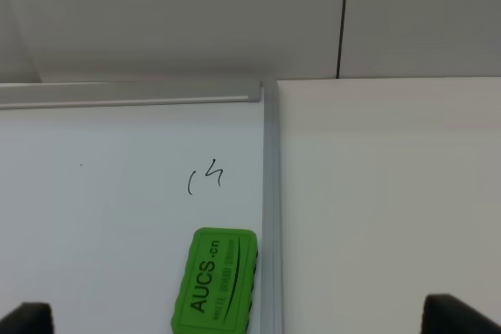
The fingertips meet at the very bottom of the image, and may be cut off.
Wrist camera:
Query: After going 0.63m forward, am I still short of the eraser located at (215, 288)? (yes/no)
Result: No.
